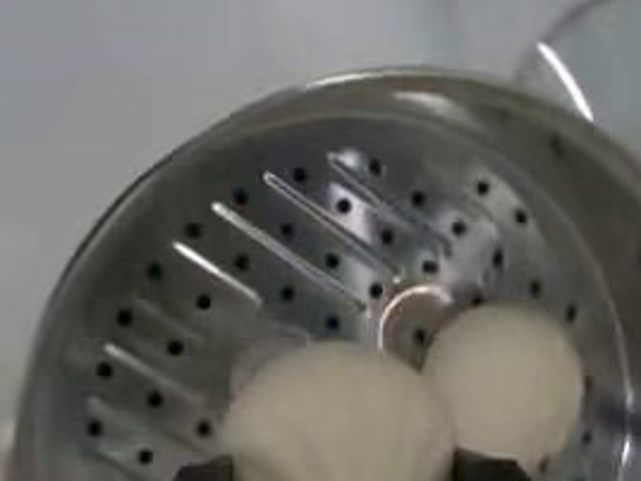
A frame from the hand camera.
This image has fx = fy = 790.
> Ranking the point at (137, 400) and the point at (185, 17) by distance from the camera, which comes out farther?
the point at (185, 17)
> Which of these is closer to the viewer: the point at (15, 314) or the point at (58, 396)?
the point at (58, 396)
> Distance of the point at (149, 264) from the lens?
0.330 m
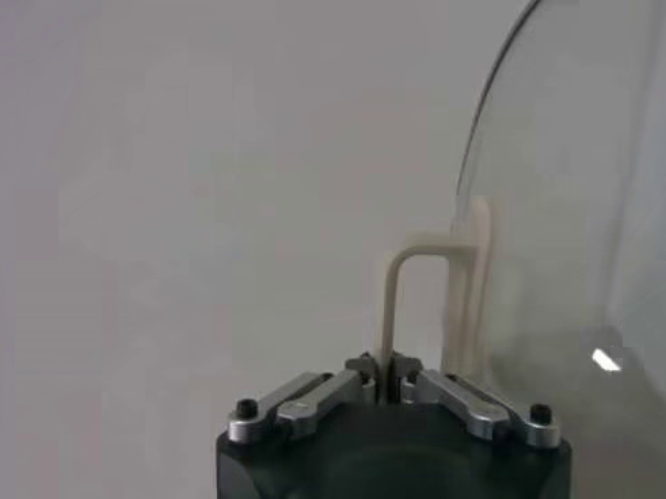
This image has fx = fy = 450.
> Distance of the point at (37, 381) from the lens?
0.621 m
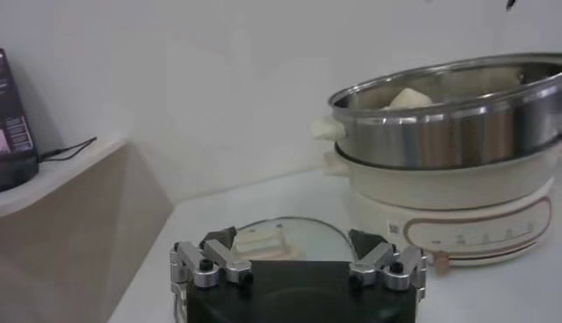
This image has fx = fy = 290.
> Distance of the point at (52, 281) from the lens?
0.864 m
